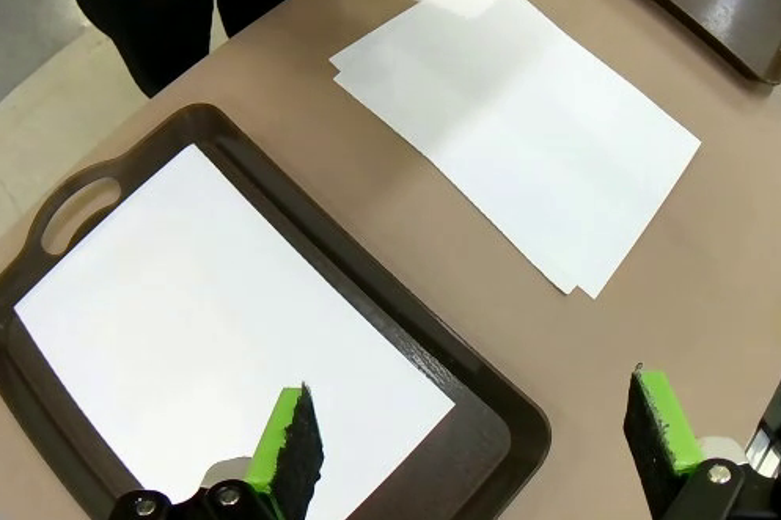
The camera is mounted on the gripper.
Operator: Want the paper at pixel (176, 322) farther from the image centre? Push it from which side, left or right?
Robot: right
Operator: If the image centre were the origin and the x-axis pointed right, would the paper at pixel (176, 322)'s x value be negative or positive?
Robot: negative
